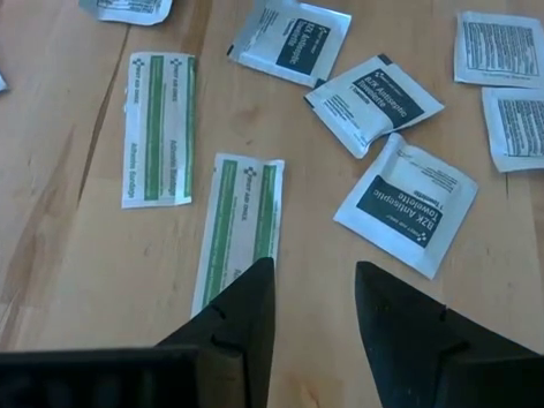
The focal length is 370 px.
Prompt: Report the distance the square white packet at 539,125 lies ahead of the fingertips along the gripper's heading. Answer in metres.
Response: 0.103 metres ahead.

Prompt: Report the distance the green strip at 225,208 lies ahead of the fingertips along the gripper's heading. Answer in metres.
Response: 0.071 metres ahead.

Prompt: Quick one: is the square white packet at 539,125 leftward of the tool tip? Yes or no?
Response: No.

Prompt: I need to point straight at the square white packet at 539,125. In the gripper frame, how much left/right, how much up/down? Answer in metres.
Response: The gripper should go 0.124 metres to the right and 0.031 metres up.

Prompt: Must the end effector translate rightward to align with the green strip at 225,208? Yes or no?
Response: No.

